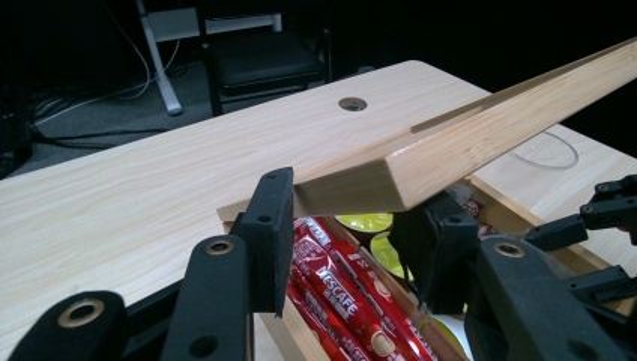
More than 0.8 m between the camera and the spot at (90,47)? Answer yes or no. -> Yes.
farther from camera: the spot at (74,244) or the spot at (125,119)? -> spot at (125,119)
What's the z-distance of the spot at (69,151) from the camera in meters? Digits only. -> 1.47
How much is the distance from the spot at (125,119) to the spot at (202,87) in meters? Digits only. -> 0.48
How far is the spot at (338,133) located from the spot at (69,151) in meters? Digits only. -> 1.51
